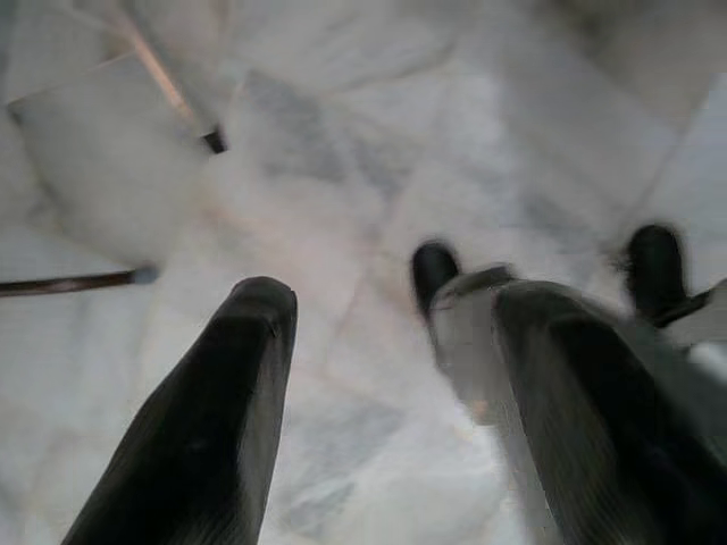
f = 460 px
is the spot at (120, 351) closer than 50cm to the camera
No.
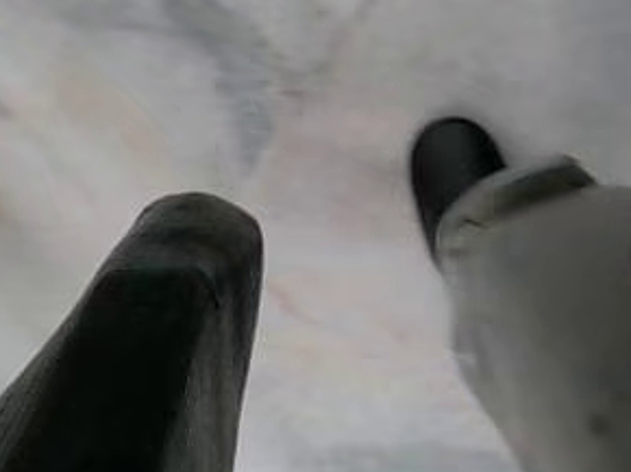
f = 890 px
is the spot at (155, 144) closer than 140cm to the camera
Yes.
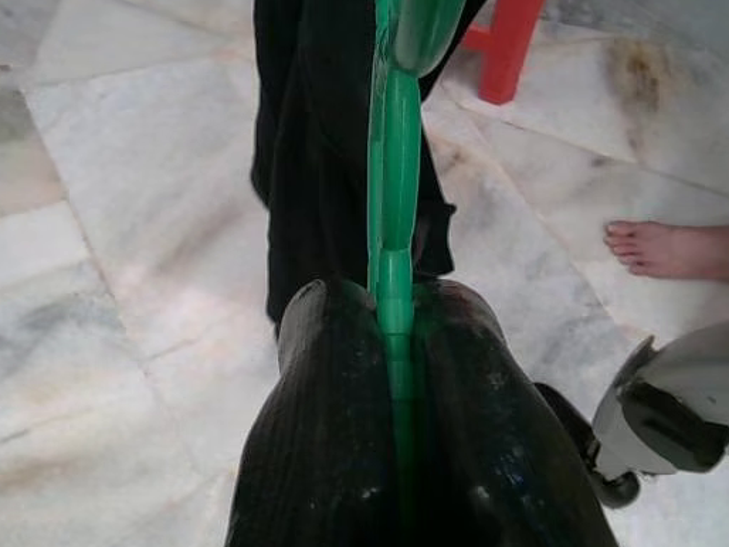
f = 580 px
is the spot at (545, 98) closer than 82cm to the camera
No.
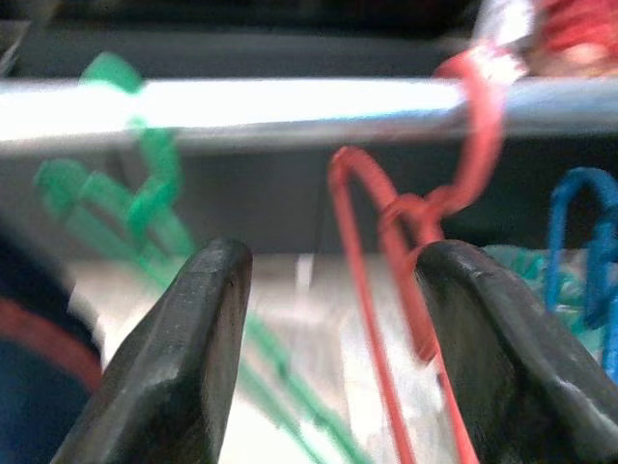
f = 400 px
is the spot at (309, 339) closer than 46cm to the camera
No.
